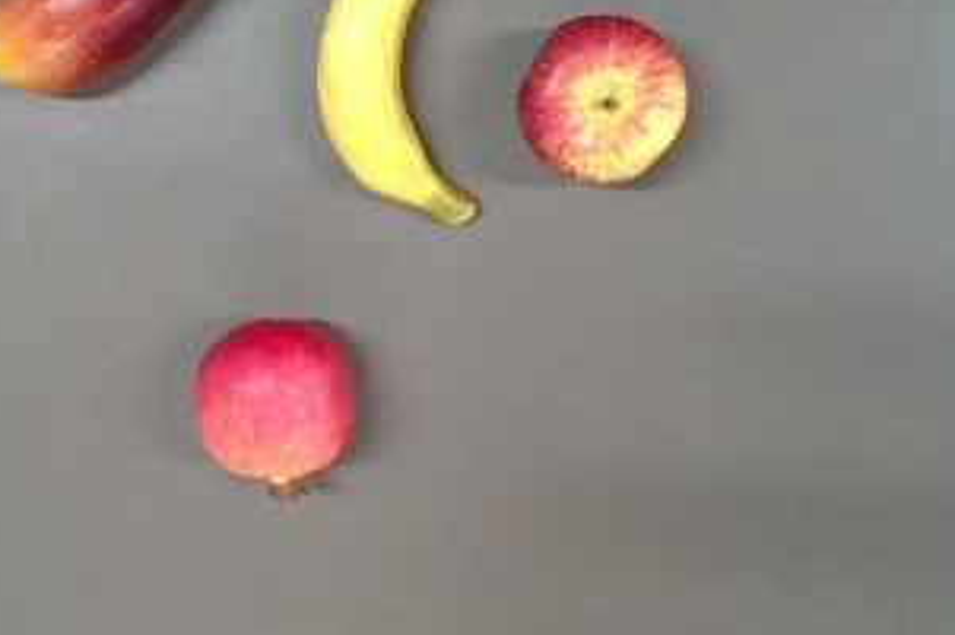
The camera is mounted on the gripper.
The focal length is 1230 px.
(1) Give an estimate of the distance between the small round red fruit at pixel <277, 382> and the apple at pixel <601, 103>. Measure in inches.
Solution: 7.5 inches
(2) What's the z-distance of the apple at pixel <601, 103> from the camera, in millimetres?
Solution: 527 millimetres
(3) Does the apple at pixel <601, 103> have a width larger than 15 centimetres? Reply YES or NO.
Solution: NO
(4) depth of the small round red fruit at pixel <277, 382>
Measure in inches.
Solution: 22.4 inches
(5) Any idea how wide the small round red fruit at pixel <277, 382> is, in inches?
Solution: 3.1 inches
